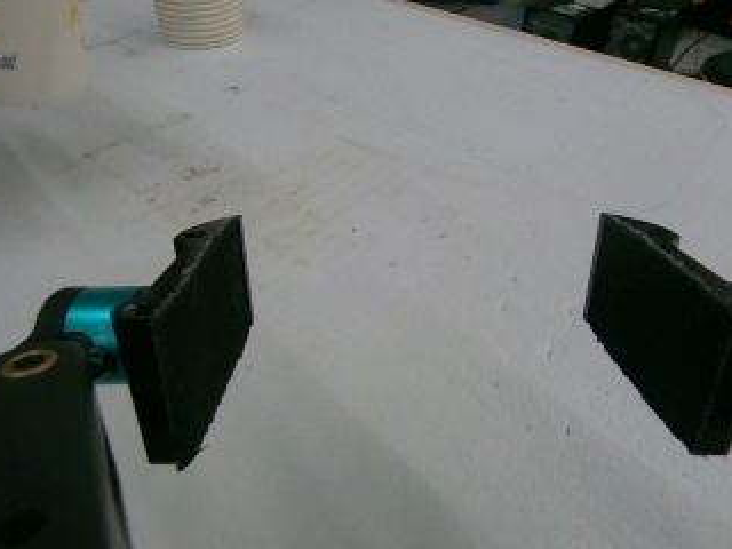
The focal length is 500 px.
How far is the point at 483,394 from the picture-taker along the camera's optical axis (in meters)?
0.182

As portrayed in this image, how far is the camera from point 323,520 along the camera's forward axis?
152mm

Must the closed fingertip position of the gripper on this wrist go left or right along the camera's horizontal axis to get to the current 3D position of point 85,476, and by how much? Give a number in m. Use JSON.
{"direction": "left", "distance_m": 0.040}

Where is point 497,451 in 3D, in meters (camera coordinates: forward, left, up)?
(0.166, -0.044, -0.060)

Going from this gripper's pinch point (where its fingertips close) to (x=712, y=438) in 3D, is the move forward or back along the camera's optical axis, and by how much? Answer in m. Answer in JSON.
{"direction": "back", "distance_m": 0.034}

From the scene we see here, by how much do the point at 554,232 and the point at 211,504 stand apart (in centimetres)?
19.4

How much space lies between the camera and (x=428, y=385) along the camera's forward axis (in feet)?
0.607

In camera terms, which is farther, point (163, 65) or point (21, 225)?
point (163, 65)

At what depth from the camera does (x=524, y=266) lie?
0.231m

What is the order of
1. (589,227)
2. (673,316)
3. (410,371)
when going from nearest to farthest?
(673,316)
(410,371)
(589,227)

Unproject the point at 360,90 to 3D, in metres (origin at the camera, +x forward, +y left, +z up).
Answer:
(0.370, 0.004, 0.137)

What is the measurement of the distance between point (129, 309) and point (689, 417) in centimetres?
9.1

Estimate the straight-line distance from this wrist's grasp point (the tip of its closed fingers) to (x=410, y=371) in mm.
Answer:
84

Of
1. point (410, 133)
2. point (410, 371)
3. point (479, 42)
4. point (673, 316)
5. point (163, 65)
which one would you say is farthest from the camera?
point (479, 42)

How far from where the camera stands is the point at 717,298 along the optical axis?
0.246 feet

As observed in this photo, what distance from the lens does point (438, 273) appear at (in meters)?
0.228

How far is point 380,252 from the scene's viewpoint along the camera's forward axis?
0.238m

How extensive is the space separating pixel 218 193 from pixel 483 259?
148 mm

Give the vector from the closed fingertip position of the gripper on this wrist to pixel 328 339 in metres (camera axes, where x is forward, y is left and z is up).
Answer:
(0.090, 0.027, -0.020)

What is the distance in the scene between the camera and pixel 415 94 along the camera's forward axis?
1.192 ft

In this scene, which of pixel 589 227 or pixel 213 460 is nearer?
pixel 213 460

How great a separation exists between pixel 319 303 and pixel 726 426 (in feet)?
0.524

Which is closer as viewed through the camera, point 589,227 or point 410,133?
point 589,227

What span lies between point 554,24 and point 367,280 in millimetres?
1493

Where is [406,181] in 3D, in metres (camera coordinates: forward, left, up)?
(0.282, -0.023, 0.053)

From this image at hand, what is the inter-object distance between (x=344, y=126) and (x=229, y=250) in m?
0.244

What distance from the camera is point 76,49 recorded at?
22.8cm
